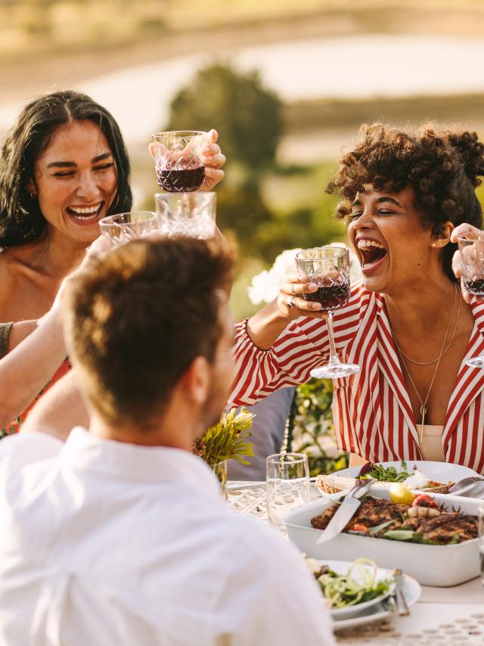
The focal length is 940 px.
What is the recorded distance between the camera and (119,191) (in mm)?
3631

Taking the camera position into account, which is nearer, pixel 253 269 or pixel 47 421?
pixel 47 421

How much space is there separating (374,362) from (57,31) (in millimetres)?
6845

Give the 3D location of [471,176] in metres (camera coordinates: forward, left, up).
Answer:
(3.45, -0.84, 0.54)

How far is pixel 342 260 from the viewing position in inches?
110

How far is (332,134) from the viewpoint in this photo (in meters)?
8.98

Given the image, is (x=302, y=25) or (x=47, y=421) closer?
(x=47, y=421)

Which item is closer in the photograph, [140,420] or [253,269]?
[140,420]

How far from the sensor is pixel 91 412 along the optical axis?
1642mm

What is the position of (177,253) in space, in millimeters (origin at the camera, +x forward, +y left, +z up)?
(1396, 96, 104)

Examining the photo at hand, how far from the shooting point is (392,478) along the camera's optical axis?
2600 mm

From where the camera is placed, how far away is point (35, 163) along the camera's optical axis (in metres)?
3.60

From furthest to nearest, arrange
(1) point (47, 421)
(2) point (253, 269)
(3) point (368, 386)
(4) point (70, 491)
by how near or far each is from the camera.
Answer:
(2) point (253, 269) → (3) point (368, 386) → (1) point (47, 421) → (4) point (70, 491)

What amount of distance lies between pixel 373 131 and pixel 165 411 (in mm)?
2254

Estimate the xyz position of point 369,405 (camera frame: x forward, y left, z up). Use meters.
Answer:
(3.39, -0.46, -0.30)

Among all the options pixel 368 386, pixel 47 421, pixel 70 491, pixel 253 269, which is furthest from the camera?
pixel 253 269

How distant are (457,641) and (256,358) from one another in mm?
1683

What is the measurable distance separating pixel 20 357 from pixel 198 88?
24.6ft

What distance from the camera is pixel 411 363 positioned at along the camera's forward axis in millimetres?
3451

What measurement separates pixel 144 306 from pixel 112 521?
1.02 feet

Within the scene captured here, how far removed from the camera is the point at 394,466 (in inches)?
108

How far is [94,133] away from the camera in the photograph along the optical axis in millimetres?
3566

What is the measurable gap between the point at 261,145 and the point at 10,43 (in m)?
2.62
